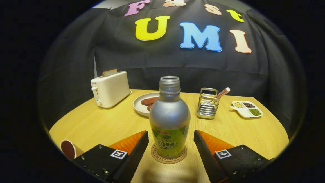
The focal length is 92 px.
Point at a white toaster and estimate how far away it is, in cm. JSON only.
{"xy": [111, 88], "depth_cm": 37.3}
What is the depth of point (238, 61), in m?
0.52
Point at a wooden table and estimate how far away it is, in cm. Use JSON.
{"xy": [103, 123], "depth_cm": 27.5}
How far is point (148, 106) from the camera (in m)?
0.38
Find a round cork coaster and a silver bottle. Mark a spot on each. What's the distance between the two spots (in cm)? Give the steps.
Round cork coaster: pixel (169, 160), depth ≈ 15.5 cm
Silver bottle: pixel (170, 117), depth ≈ 10.6 cm
Difference across the image ≈ 13.5 cm
Depth difference = 15.5 − 10.6 = 4.9 cm
Total distance = √(difference across the image² + depth difference²) = √(13.5² + 4.9²) = 14.4 cm
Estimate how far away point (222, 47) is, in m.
0.51
